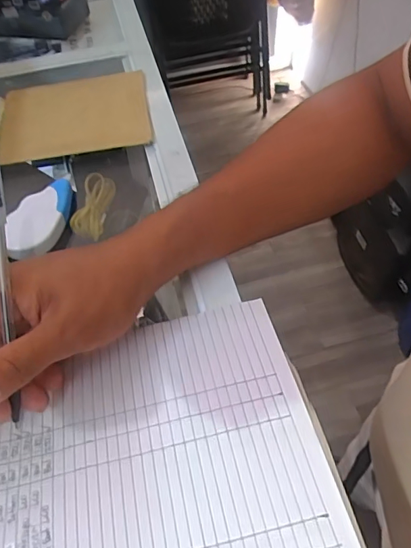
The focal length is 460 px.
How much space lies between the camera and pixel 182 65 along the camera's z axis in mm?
1979

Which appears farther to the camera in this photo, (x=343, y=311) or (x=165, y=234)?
(x=343, y=311)

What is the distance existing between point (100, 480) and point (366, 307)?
1.399 m

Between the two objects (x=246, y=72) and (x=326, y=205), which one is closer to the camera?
(x=326, y=205)

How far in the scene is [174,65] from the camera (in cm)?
194.1

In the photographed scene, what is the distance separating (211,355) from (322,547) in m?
0.115

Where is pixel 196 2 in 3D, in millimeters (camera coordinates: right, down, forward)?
(-35, -1064, 1735)

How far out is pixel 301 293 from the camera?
1.571 m

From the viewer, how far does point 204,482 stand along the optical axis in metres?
0.254

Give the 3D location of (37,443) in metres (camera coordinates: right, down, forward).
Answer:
(-0.097, 0.097, 0.271)

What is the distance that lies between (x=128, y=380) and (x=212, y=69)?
2.039 meters

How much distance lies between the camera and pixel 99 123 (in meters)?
0.448

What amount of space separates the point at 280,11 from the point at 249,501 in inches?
84.65

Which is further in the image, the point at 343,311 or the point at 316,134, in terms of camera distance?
the point at 343,311

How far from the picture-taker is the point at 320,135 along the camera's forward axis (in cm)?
34.9

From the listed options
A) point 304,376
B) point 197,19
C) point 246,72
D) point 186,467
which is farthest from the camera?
point 246,72

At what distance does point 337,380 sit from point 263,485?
1216 millimetres

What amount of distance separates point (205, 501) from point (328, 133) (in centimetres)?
26.3

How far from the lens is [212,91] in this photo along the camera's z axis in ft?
7.120

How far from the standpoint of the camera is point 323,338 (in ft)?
4.874

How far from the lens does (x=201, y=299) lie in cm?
33.2

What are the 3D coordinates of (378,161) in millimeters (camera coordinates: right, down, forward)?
(135, -88, 360)

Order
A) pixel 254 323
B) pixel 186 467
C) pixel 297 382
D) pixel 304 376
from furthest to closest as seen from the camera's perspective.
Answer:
1. pixel 304 376
2. pixel 254 323
3. pixel 297 382
4. pixel 186 467
